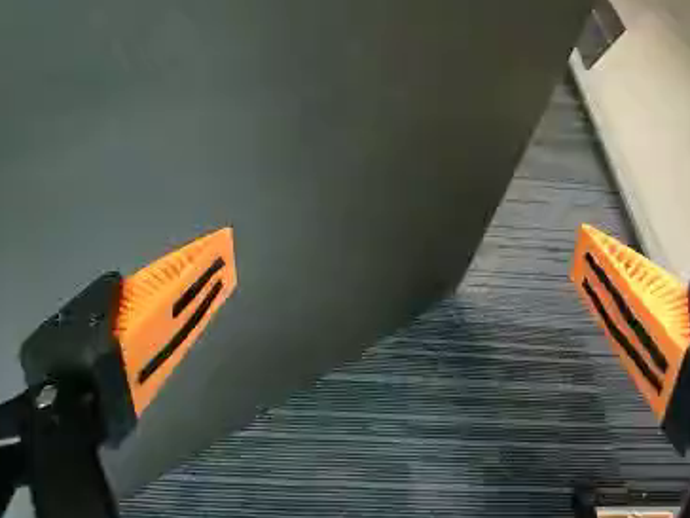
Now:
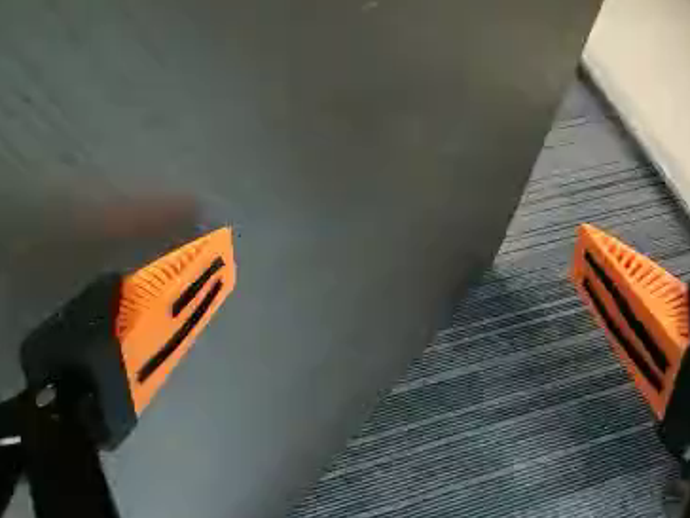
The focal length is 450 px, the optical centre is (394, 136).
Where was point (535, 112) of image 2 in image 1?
[508, 122]
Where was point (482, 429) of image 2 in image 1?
[410, 440]
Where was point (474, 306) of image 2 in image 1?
[429, 323]
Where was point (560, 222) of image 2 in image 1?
[533, 273]
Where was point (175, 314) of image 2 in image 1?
on the gripper
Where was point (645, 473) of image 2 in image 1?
out of view
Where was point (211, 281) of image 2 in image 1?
on the gripper
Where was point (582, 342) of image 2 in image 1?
[525, 389]
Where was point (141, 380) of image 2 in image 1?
on the gripper
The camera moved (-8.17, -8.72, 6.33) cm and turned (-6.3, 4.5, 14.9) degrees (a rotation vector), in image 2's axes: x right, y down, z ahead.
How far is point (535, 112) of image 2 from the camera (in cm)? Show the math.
Match in image 1: (508, 122)
Lens distortion: small
With the camera's turn undone = (508, 122) rotated by (6.3, -4.5, -14.9) degrees = (459, 49)
Parallax in x = 459 − 535 = -76 px
Pixels from centre = 459 − 394 = 65 px
Depth = (focal length × move right − pixels from centre × move ahead) / parallax = (450 × (-8.17) − 65 × 6.33) / (-76) = (-3676.5 − 411.45) / (-76) = -4087.95 / (-76) = 53.8 cm
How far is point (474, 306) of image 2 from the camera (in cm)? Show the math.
Match in image 1: (429, 323)
Lens distortion: small
With the camera's turn undone = (429, 323) rotated by (6.3, -4.5, -14.9) degrees = (432, 257)
Parallax in y = 257 − 306 = -49 px
Pixels from centre = 257 − 136 = 121 px
Depth = (focal length × move down − pixels from centre × move ahead) / parallax = (450 × (-8.72) − 121 × 6.33) / (-49) = (-3924 − 765.93) / (-49) = -4689.93 / (-49) = 95.7 cm
